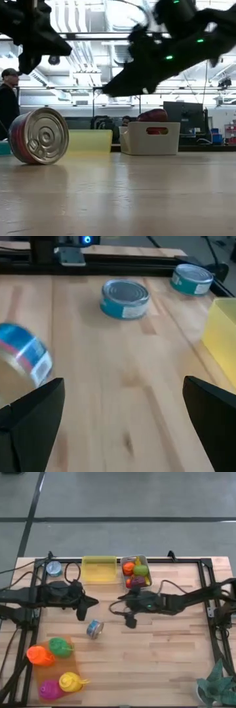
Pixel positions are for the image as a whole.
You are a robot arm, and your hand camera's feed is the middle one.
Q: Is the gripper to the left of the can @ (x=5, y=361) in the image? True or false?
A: False
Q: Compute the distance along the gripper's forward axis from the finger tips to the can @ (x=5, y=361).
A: 7.3 centimeters
